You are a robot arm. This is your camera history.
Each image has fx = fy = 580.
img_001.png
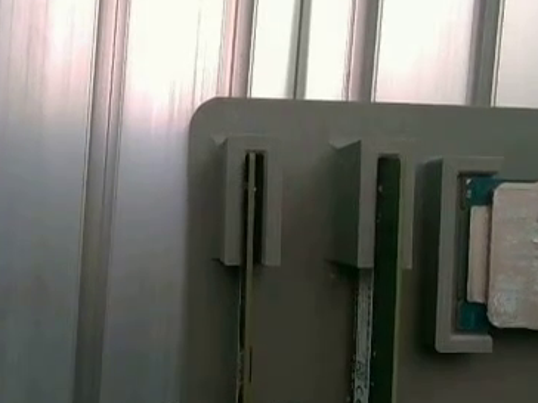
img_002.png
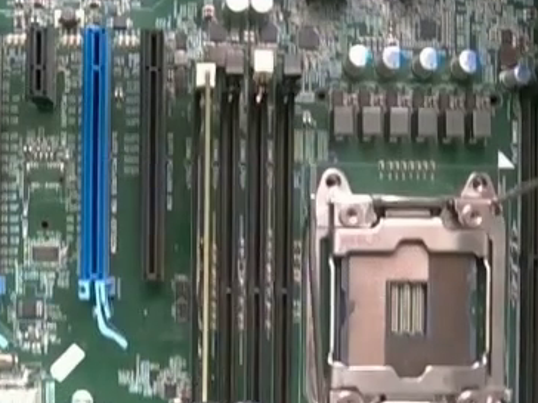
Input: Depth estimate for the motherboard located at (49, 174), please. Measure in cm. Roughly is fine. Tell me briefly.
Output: Looks like 21 centimeters.
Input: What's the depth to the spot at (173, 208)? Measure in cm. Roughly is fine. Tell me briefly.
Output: 21 centimeters from the camera.
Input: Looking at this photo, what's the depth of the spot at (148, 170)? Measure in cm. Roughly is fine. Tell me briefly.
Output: Somewhere near 21 centimeters.
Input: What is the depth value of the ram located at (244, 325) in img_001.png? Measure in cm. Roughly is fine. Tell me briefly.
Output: The depth is 16 centimeters.
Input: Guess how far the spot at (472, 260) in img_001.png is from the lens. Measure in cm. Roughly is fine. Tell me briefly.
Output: Roughly 18 centimeters.
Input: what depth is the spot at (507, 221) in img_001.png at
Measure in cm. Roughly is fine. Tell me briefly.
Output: The spot at (507, 221) in img_001.png sits about 18 centimeters away.
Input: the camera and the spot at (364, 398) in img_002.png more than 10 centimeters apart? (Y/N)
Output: Y
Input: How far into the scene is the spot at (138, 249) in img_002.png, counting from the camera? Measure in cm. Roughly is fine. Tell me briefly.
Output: Somewhere near 21 centimeters.
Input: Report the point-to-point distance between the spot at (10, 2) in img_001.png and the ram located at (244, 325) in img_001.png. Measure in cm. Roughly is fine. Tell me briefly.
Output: It comes to 12 centimeters.
